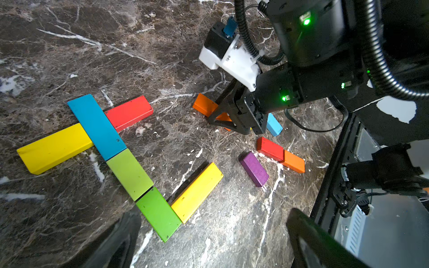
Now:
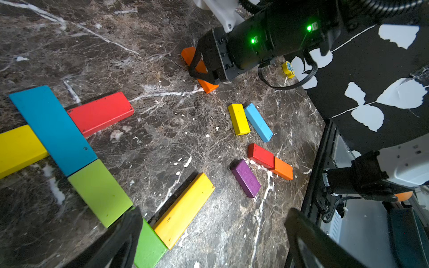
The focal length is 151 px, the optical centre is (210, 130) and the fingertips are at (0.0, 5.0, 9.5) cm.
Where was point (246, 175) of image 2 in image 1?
[254, 166]
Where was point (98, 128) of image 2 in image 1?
[126, 124]
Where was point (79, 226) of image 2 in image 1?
[114, 199]
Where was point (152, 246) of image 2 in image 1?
[170, 219]
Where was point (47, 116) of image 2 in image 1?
[91, 116]
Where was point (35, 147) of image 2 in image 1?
[84, 139]
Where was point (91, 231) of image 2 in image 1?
[123, 203]
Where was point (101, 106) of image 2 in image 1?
[128, 108]
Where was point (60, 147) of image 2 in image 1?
[101, 139]
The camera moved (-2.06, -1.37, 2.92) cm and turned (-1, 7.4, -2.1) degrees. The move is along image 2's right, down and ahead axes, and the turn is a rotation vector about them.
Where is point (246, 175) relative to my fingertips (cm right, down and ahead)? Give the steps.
Same point in image 1: (254, 166)
Lens distortion: small
Corrected for the turn = (254, 166) rotated by (1, -7.4, 2.1) degrees = (232, 163)
Disparity in x = 232 - 246 = -14 px
Pixels from centre = 232 - 210 = 22 px
Depth = (focal length · move right - pixels from centre · move ahead) / disparity = (151 · (-2.06) - 22 · 2.92) / (-14) = (-311.06 - 64.24) / (-14) = -375.3 / (-14) = 26.8 cm
Right of the camera ≈ 6.3 cm
Down from the camera ≈ 7.6 cm
From the fingertips = (right, down, depth) - fingertips = (6.3, 7.6, 26.8) - (0.0, 5.0, 9.5) = (6.3, 2.6, 17.3) cm
Between the fingers? no
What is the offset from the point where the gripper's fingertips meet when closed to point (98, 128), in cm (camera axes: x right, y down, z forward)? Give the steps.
Same point in image 1: (126, 124)
Lens distortion: small, but non-square pixels can throw off triangulation
Depth by eye ≈ 17.4 cm
Right of the camera = (x - centre x) · depth / focal length = (98 - 210) · 17.4 / 151 = -12.9 cm
Down from the camera = (y - centre y) · depth / focal length = (128 - 130) · 17.4 / 151 = -0.2 cm
From the fingertips = (right, down, depth) - fingertips = (-12.9, -0.2, 17.4) - (0.0, 5.0, 9.5) = (-12.9, -5.2, 7.9) cm
Between the fingers? no
